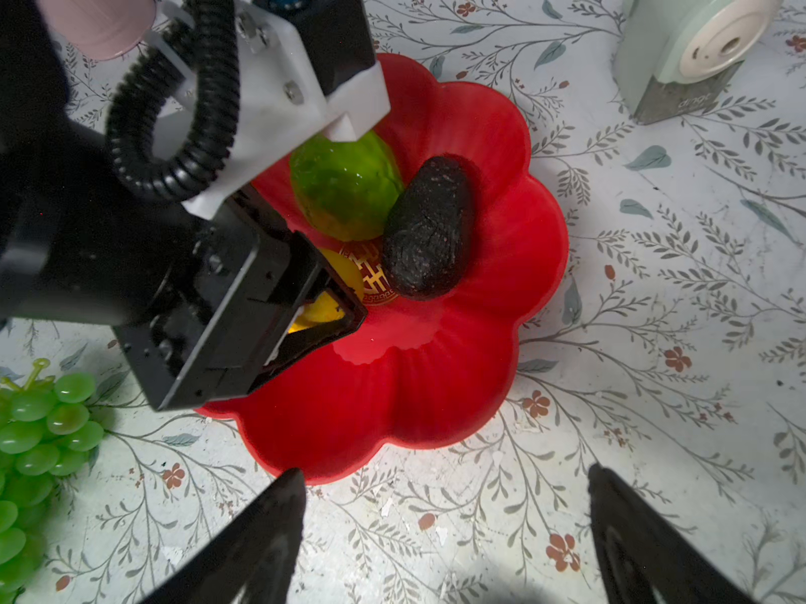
<question>Put a dot at the midpoint of the pale green sharpener at [690, 53] and the lime-green scaly ball at [344, 182]: is the pale green sharpener at [690, 53] to the dot's left or right?</question>
<answer>right</answer>
<question>False or true: from the camera, it is false that the lime-green scaly ball at [344, 182] is right of the pale green sharpener at [690, 53]?</question>
<answer>true</answer>
